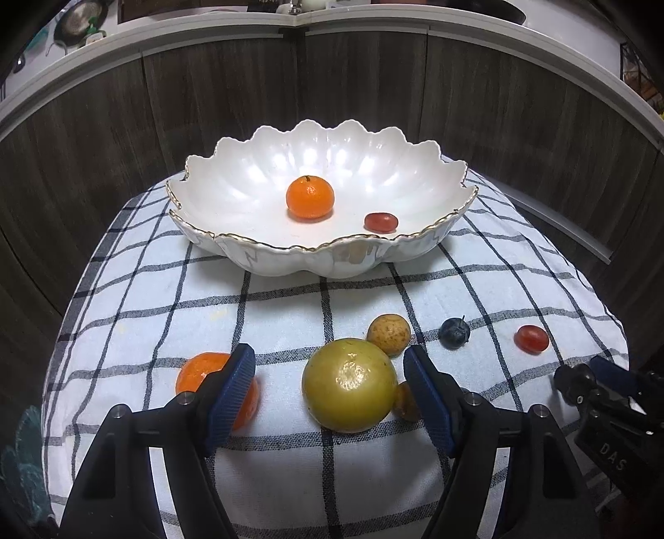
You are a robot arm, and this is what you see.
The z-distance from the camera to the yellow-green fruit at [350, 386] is 10.2 centimetres.
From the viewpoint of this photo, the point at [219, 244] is 13.2 centimetres away.
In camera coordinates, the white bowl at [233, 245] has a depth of 12.7 centimetres.
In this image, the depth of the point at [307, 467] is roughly 10.5 centimetres.
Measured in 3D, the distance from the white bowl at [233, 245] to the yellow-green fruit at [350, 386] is 9.0 centimetres.
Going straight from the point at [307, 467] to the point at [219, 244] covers 12.9 centimetres.
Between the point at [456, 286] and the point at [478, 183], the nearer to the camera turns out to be the point at [456, 286].
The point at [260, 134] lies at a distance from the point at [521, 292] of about 34.9 centimetres.
